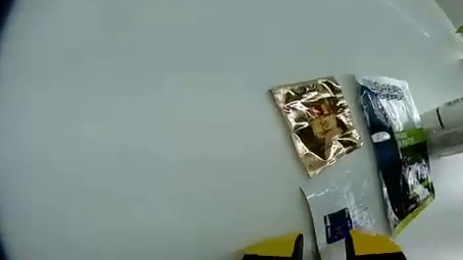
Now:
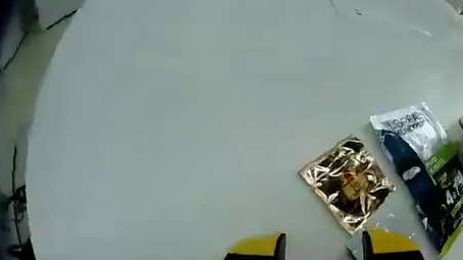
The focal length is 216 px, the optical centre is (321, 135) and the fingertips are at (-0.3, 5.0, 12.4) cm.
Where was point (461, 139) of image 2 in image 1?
[432, 128]
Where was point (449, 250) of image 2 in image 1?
[402, 230]
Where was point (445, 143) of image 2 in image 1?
[417, 126]
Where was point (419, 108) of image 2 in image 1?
[400, 84]
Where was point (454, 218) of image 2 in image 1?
[410, 201]
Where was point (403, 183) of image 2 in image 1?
[371, 142]
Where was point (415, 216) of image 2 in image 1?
[375, 183]
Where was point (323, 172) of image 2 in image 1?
[295, 99]
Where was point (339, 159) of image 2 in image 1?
[315, 93]
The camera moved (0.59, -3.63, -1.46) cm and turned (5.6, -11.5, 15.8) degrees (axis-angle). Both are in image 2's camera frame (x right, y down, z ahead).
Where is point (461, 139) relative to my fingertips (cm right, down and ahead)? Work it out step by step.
Same point in image 1: (432, 128)
Lens distortion: too large to triangulate
Depth ≈ 21.8 cm
Right of the camera ≈ 16.7 cm
Down from the camera ≈ 0.4 cm
From the fingertips = (right, down, depth) − fingertips = (16.7, 0.4, 21.8) − (-0.3, 5.0, 12.4) = (17.0, -4.6, 9.4) cm
Is that point where the fingertips would close? no
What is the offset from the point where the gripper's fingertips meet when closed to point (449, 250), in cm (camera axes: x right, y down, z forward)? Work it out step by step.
Same point in image 1: (402, 230)
Lens distortion: too large to triangulate
Depth ≈ 16.8 cm
Right of the camera ≈ 13.0 cm
Down from the camera ≈ 11.6 cm
From the fingertips = (right, down, depth) − fingertips = (13.0, 11.6, 16.8) − (-0.3, 5.0, 12.4) = (13.3, 6.6, 4.4) cm
Is that point where the fingertips would close? no
